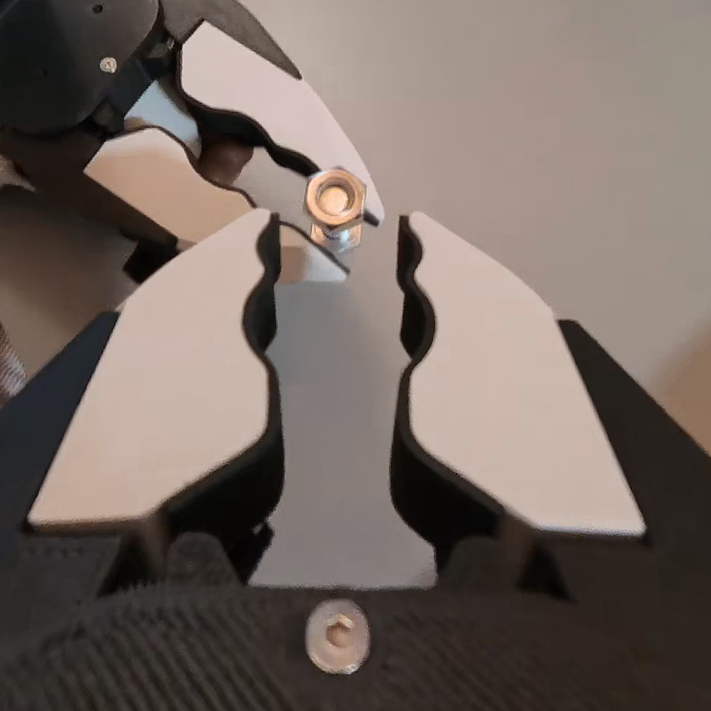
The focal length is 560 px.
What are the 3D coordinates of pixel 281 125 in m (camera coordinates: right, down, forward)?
(-0.025, -0.079, 0.175)

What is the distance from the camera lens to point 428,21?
0.309 metres

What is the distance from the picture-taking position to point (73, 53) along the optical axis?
6.69 inches

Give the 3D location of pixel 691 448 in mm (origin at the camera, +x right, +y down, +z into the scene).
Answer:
(44, 10, 78)

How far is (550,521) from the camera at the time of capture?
0.070m

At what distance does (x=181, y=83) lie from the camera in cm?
17.4

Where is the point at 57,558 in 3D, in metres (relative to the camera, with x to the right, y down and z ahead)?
(-0.032, 0.020, 0.064)

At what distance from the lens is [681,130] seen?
29.2 centimetres

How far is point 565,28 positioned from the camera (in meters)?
0.305

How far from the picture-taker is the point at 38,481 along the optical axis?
0.231 feet

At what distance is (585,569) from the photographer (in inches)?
2.62

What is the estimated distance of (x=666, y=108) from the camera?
0.966 feet
